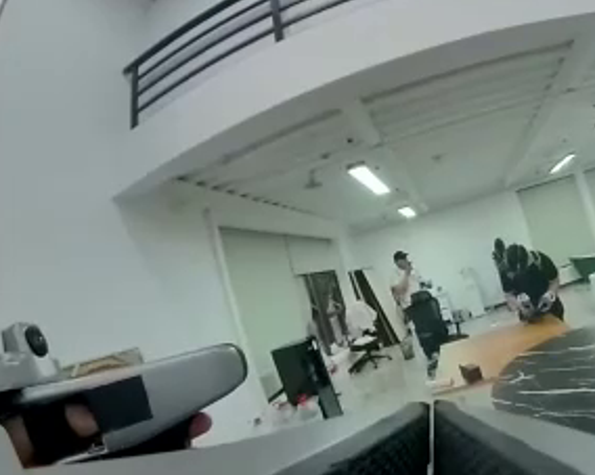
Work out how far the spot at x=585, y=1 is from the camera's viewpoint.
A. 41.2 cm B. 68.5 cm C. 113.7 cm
C
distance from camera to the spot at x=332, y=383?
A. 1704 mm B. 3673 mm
B
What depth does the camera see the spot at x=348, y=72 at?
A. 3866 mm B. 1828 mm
B
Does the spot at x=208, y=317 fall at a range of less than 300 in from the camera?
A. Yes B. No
A
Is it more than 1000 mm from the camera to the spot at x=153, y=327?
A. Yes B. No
A
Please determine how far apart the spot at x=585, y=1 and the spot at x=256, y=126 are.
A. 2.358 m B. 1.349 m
A
